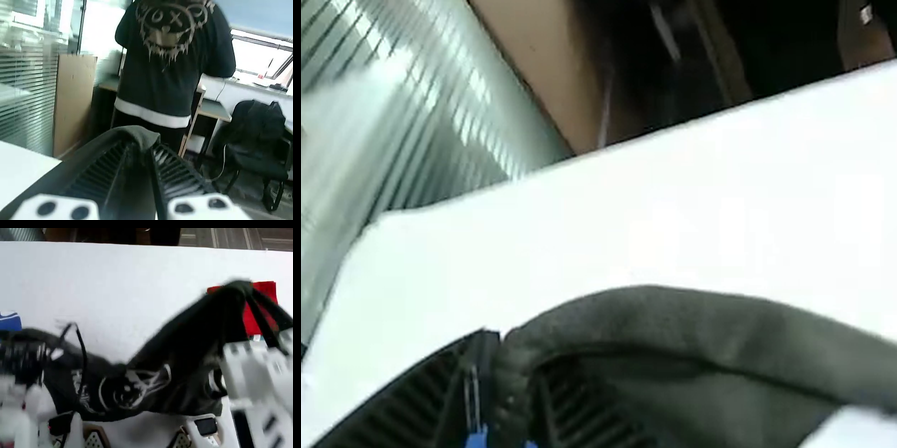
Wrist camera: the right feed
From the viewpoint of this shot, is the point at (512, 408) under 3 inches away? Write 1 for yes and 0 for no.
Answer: 0
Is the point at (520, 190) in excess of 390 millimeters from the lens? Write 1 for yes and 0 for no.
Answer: 1
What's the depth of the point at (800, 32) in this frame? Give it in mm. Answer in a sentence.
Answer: From the lens, the point at (800, 32) is about 1458 millimeters away.
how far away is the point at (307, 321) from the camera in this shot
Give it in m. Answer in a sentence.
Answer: From the lens, the point at (307, 321) is about 0.880 meters away.
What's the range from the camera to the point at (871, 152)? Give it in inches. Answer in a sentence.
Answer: From where the picture was taken, the point at (871, 152) is about 19.0 inches away.
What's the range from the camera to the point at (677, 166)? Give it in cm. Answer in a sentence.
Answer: The point at (677, 166) appears at a camera distance of 56.2 centimeters.
